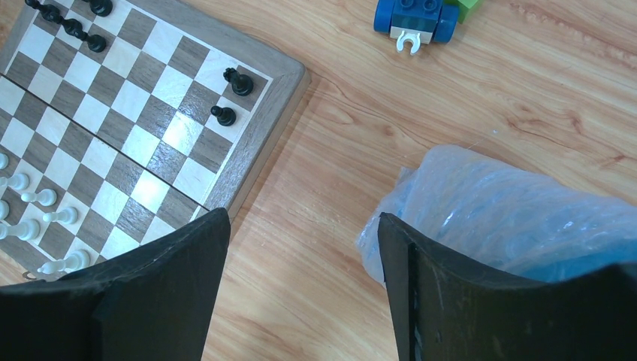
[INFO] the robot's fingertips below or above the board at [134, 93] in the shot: Below
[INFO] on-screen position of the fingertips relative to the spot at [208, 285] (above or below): Above
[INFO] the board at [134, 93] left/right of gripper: Left
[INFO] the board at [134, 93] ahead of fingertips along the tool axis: 0.160 m
